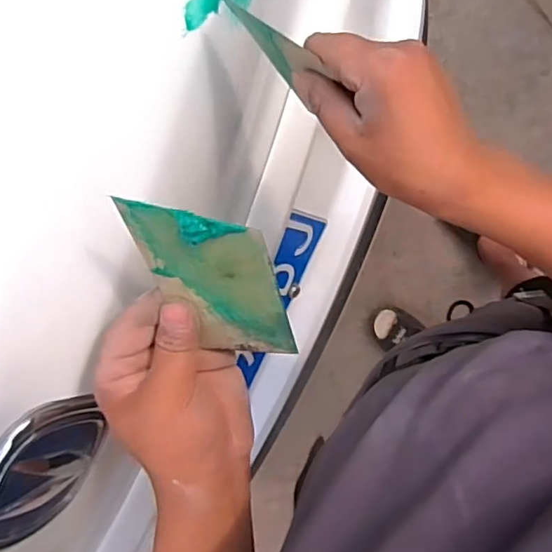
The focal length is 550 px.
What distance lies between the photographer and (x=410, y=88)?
11.75 inches

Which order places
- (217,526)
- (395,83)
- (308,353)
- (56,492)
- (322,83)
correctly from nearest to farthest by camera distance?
(395,83) < (322,83) < (217,526) < (56,492) < (308,353)

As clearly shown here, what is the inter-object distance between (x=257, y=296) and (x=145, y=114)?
14.5cm

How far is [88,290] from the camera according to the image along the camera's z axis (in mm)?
395

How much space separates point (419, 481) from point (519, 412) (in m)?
0.07

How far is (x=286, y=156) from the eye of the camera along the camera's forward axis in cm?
56.3

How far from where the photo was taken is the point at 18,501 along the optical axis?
0.42m

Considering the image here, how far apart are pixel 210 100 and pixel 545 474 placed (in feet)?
1.06

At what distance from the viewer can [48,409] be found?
409mm

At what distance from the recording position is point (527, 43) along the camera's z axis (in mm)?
1235

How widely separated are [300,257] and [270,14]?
32.3 cm

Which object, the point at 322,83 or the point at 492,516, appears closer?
the point at 492,516

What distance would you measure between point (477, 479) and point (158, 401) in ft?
0.61

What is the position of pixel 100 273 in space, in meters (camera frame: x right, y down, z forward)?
(-0.111, -0.003, 0.394)

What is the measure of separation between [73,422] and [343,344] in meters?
0.99

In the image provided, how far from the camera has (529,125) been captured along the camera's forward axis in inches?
50.82

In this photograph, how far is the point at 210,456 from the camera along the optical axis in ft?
1.15

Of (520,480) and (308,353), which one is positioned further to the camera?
(308,353)

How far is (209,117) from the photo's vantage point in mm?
415

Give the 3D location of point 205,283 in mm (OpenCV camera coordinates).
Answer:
(-38, 4, 337)

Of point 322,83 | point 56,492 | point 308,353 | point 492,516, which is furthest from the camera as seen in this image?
point 308,353

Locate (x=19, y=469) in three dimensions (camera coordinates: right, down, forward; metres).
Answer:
(-0.172, 0.133, 0.434)

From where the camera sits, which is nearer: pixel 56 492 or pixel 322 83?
pixel 322 83
